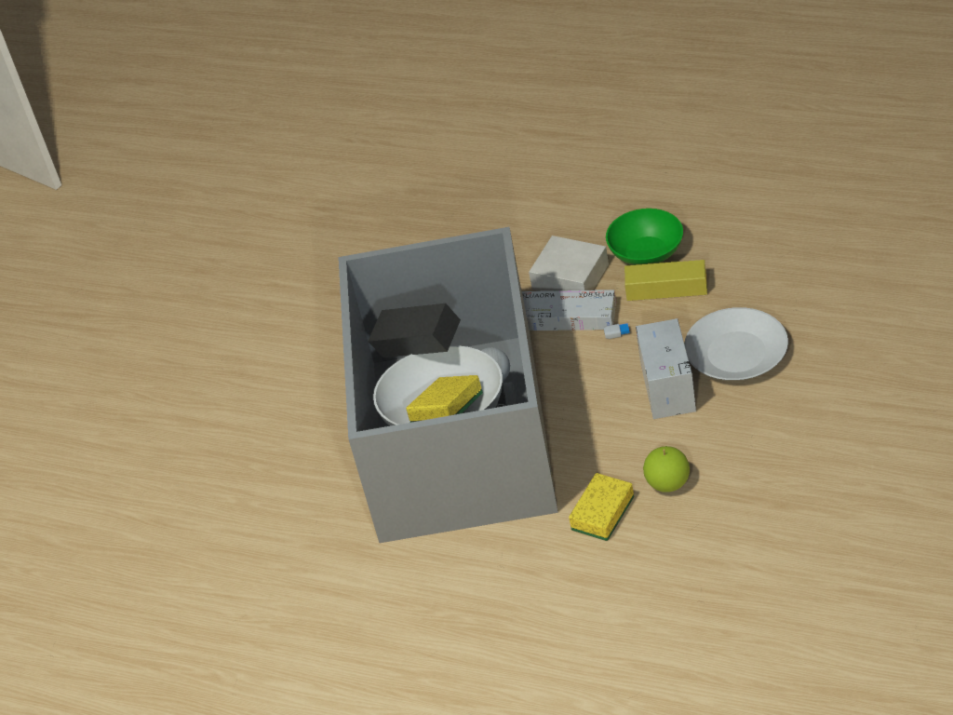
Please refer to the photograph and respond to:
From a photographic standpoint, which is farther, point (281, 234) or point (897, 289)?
point (281, 234)

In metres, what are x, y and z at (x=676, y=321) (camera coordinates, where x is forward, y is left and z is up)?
(2.886, -0.297, 0.053)

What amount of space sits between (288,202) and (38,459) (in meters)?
0.659

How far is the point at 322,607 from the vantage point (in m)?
2.709

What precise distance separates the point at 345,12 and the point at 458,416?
137.8 centimetres

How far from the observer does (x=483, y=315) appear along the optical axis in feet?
9.810

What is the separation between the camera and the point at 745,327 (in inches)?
116.59

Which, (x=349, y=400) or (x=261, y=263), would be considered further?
(x=261, y=263)

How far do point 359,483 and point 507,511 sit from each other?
0.246 m

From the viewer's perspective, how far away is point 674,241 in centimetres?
311.6

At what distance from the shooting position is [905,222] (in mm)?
3083

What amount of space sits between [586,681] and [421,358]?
55.3 centimetres

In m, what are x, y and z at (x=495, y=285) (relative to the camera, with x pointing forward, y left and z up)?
(2.950, -0.029, 0.110)

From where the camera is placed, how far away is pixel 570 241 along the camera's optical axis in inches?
122.63

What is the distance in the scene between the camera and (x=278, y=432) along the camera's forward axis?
9.738 ft

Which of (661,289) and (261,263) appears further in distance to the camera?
(261,263)

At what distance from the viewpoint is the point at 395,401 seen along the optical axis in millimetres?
2801
